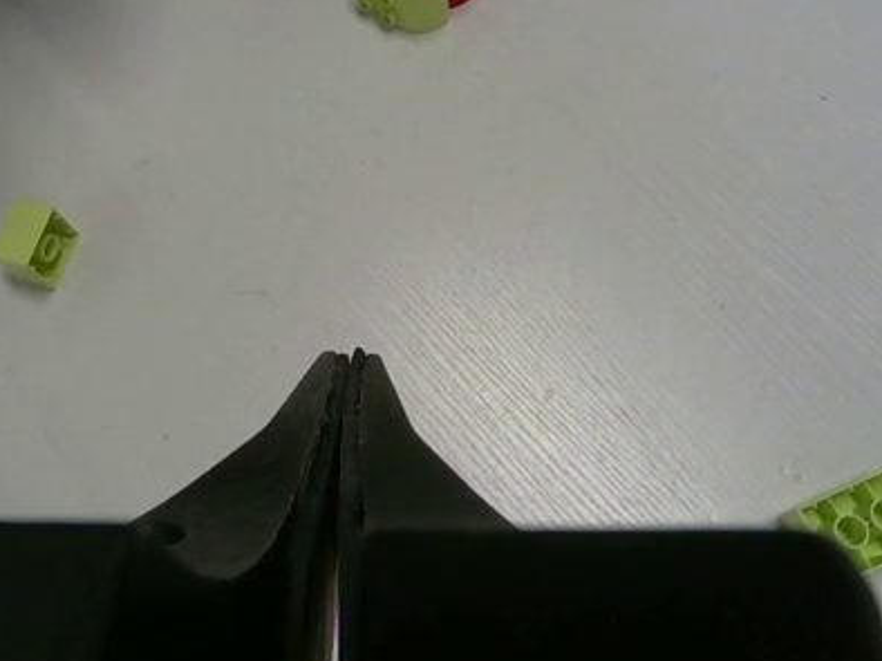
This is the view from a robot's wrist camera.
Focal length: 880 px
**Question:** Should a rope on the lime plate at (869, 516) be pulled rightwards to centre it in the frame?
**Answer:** no

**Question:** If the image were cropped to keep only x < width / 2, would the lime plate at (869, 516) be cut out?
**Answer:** yes

